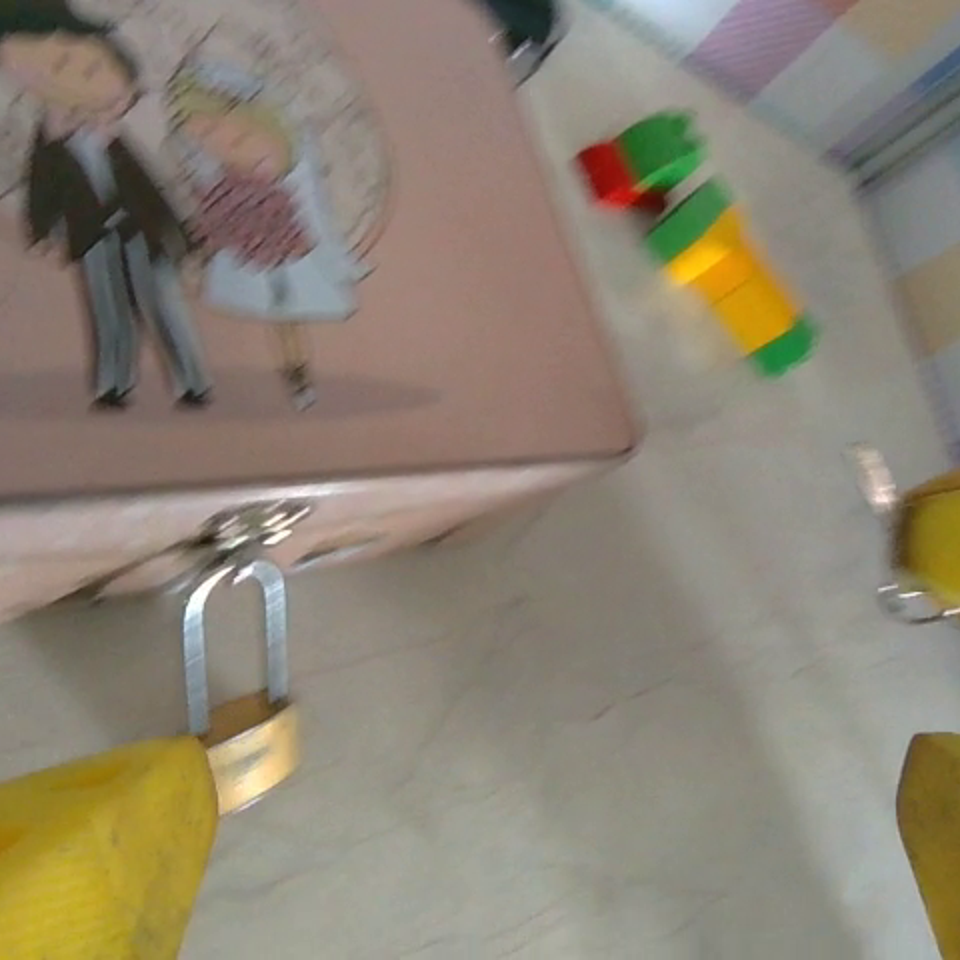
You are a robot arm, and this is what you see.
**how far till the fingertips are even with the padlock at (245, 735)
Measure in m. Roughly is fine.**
About 0.08 metres along the axis.

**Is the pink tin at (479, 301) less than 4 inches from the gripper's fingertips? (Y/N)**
N.

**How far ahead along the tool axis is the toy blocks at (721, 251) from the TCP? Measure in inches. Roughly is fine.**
15 inches along the approach axis.

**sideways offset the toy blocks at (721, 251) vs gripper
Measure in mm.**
It comes to 99 millimetres right.

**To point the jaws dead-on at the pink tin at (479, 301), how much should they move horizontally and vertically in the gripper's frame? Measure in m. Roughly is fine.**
The gripper should go 0.02 metres left and 0.02 metres up.

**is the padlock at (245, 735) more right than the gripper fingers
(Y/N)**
N.

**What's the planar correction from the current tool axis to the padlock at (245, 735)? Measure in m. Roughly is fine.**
Aligning the claw with the padlock at (245, 735) in the gripper frame takes 0.08 metres left and 0.07 metres down.

